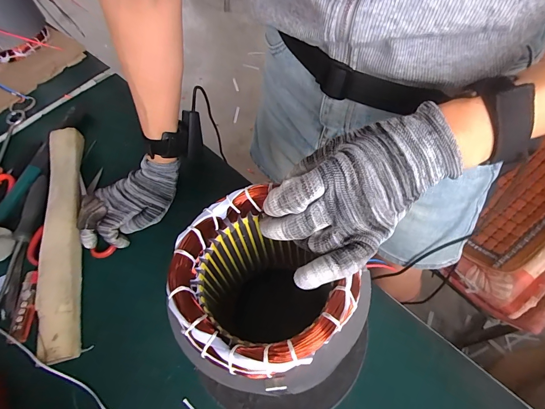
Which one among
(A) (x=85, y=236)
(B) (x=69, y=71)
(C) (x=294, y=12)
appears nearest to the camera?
(C) (x=294, y=12)

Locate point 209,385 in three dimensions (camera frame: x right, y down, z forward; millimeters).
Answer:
(-68, 195, 338)

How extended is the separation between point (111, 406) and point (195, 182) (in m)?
0.297

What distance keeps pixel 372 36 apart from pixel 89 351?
1.428 feet

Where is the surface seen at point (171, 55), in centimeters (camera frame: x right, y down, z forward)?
(-11.0, -16.1, 34.1)

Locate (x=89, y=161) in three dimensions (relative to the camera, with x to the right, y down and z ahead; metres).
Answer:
(-0.296, -0.069, 0.507)

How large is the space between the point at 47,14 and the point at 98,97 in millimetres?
306

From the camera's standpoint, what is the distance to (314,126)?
1.291 feet

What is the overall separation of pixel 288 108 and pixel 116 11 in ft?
0.710

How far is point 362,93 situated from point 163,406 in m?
0.389

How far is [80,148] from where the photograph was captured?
49.3 cm

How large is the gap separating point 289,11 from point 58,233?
38.4cm

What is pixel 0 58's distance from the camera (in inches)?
25.76

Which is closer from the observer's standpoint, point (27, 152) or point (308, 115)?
point (308, 115)

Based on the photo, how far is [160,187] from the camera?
0.437 metres

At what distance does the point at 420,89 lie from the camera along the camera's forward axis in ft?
0.970

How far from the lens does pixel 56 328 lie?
0.351 m

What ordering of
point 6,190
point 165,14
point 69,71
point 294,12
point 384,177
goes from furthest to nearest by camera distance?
point 69,71 → point 6,190 → point 165,14 → point 294,12 → point 384,177

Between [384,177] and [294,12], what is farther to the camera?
[294,12]

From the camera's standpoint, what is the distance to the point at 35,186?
0.472 metres

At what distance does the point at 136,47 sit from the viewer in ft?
1.069

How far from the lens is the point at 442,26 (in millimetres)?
220

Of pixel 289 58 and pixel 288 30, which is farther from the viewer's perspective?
pixel 289 58
